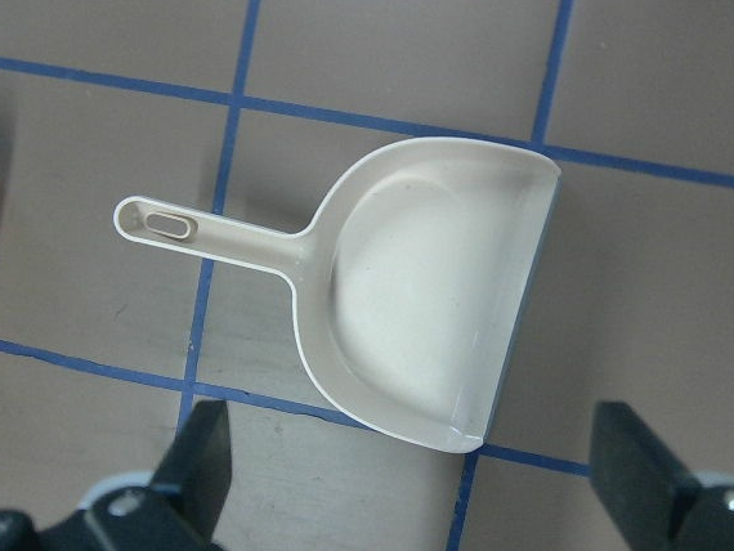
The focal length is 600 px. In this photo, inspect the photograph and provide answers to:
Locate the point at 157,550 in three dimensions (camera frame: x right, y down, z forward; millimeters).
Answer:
(-31, 41, 87)

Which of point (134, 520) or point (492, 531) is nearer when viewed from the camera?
point (134, 520)

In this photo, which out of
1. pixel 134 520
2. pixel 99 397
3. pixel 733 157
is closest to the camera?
pixel 134 520

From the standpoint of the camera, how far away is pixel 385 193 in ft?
1.54

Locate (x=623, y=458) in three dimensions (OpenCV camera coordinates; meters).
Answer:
(0.054, 0.039, 0.125)

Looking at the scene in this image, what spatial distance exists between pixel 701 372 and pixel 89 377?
0.48 metres

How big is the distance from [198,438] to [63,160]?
44.3 centimetres

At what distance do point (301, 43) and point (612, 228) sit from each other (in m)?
0.28

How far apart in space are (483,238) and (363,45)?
0.18 metres

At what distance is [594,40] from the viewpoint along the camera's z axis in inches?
17.81

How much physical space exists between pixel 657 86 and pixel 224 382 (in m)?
0.40

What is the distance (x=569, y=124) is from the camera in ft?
1.49

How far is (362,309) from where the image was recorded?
1.533ft

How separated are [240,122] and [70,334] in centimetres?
22.1

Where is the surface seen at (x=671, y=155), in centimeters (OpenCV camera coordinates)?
(22.7, -9.0, 44.5)

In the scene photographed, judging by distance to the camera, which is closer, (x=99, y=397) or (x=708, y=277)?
(x=708, y=277)

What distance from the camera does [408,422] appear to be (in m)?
0.46

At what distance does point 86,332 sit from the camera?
0.48 metres

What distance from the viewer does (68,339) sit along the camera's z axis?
19.08 inches

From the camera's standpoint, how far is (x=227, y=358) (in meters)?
0.47

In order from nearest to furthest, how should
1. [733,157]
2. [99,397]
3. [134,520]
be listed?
[134,520] < [733,157] < [99,397]

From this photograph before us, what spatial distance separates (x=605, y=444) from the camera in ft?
0.45
